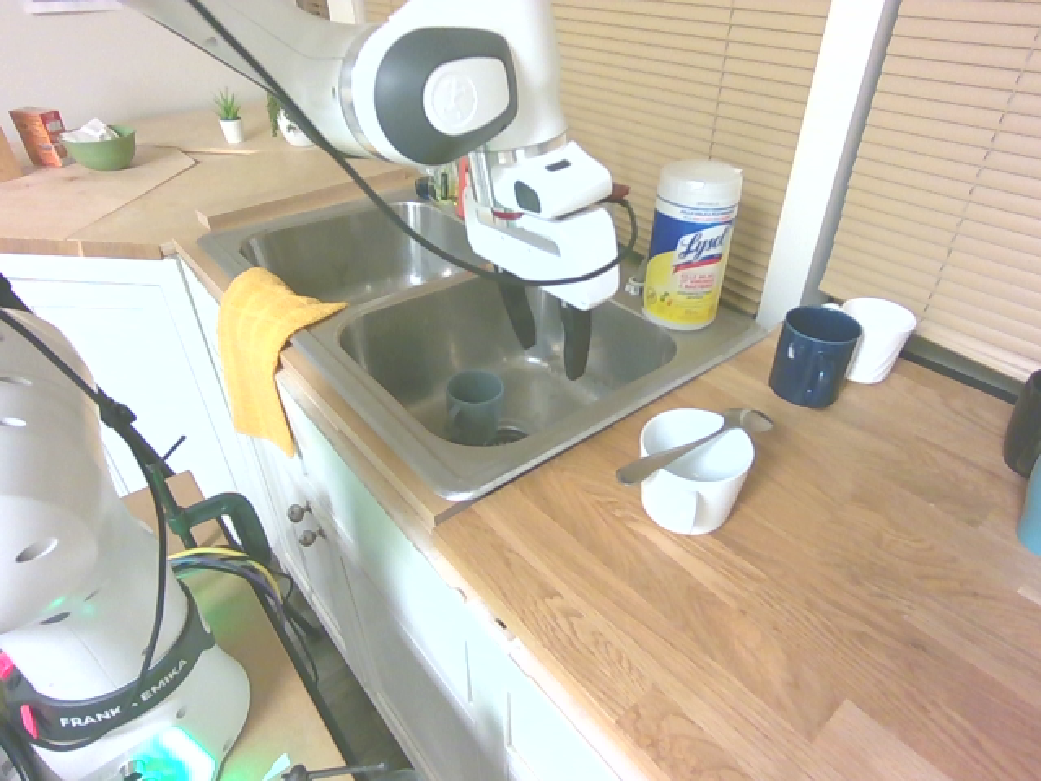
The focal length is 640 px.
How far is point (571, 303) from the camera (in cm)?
55.4
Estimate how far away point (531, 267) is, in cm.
57.2
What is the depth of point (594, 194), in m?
0.493
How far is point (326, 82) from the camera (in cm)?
46.0
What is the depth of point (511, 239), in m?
0.582
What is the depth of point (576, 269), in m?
0.503
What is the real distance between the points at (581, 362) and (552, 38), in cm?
27.3
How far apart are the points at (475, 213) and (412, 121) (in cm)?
20.6
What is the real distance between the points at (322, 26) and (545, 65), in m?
0.169
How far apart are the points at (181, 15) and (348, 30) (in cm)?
11.6
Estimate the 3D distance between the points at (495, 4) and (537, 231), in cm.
16.9
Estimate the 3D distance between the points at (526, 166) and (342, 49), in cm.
15.4
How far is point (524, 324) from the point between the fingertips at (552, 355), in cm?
4.7
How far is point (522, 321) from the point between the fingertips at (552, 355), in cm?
4.9
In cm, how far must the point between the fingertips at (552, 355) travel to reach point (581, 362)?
5.0
